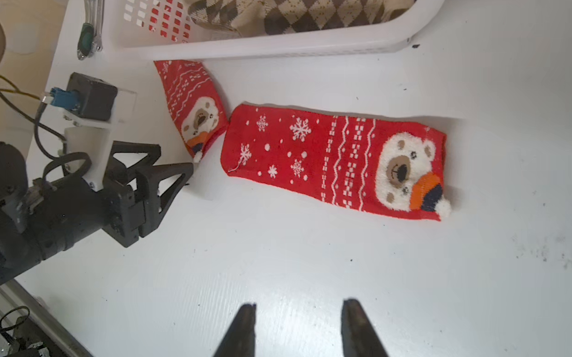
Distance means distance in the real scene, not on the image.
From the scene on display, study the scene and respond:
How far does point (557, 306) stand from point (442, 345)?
0.081 meters

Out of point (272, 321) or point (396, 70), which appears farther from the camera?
point (272, 321)

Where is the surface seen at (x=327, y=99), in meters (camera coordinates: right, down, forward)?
(0.043, -0.075, 0.308)

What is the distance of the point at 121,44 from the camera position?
322 mm

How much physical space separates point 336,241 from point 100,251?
1.174ft

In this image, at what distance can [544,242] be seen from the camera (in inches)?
8.72

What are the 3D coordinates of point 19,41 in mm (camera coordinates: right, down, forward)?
(-531, -256, 593)

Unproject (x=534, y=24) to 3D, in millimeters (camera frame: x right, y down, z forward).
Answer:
(193, -112, 230)

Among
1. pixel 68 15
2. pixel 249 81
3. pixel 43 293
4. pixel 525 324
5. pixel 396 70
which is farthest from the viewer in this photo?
pixel 68 15

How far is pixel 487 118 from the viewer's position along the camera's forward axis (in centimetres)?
24.2

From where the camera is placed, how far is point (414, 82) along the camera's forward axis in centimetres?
27.0

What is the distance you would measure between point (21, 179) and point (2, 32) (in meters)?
0.551

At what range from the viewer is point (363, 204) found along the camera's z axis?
276 mm

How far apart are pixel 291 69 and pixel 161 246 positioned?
261mm

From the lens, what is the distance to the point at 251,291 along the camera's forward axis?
333mm

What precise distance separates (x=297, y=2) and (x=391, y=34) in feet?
0.479

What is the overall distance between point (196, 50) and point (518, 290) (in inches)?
11.78

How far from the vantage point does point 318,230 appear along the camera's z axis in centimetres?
30.4

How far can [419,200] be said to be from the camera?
0.814ft

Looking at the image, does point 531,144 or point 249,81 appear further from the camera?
point 249,81

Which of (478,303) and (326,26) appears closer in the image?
(478,303)

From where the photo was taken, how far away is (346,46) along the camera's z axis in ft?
0.640

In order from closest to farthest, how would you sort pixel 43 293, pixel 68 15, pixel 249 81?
pixel 249 81
pixel 43 293
pixel 68 15
